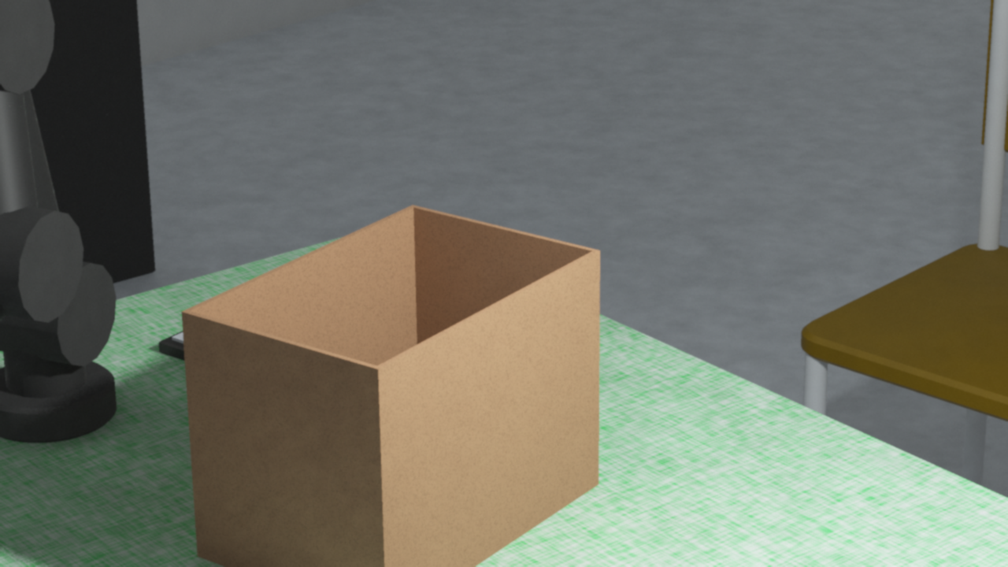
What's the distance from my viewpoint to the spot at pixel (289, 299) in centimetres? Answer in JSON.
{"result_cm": 203}

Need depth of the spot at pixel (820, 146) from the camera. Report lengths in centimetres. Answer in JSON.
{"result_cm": 500}

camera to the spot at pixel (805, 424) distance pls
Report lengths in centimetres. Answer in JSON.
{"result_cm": 223}

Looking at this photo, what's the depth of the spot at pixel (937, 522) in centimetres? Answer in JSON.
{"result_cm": 205}

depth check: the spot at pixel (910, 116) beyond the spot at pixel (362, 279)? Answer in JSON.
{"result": true}

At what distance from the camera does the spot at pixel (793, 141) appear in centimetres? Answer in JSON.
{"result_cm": 503}

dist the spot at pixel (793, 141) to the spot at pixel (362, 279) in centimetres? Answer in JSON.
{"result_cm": 303}

